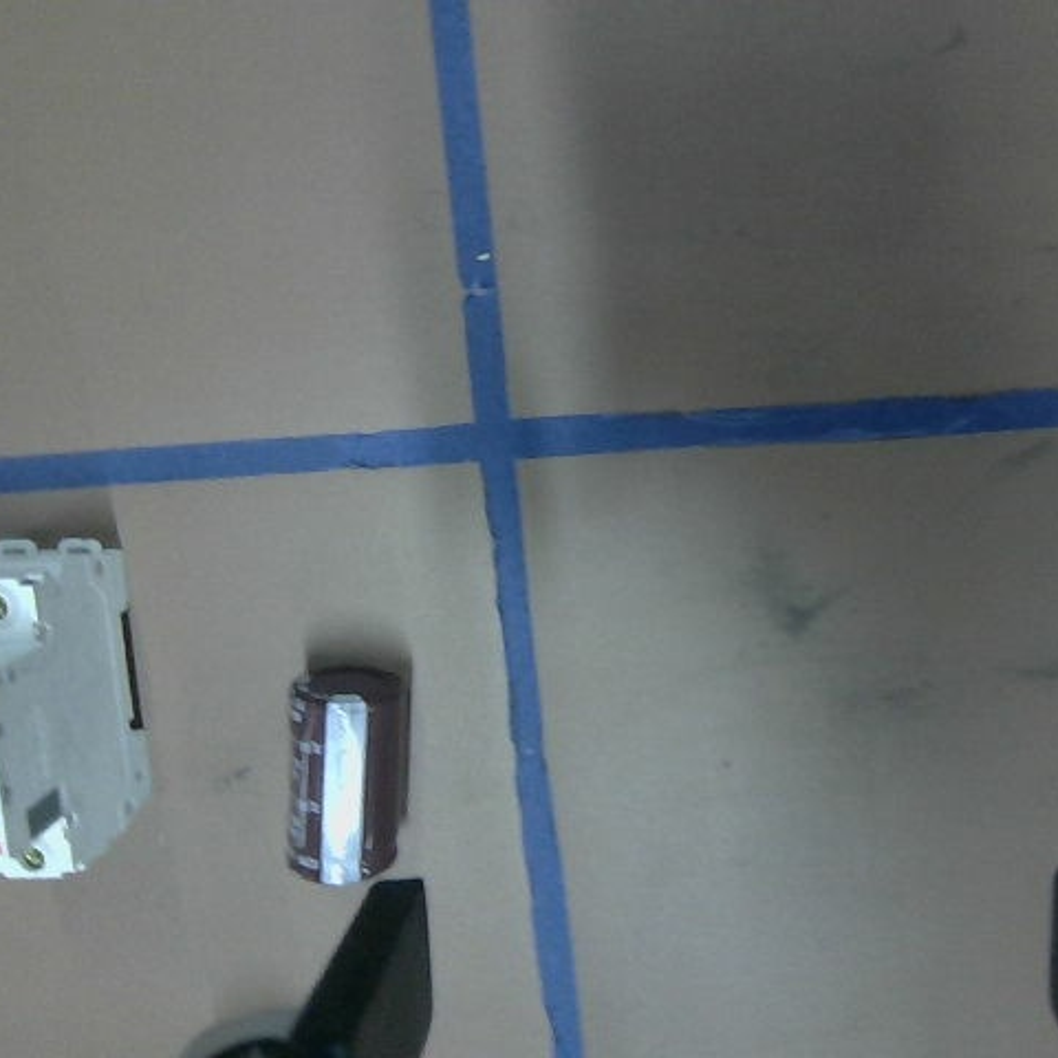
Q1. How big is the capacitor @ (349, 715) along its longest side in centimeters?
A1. 5.7 centimeters.

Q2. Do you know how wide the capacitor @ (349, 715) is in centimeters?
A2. 3.0 centimeters.

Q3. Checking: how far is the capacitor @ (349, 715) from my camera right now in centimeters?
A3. 26.3 centimeters.

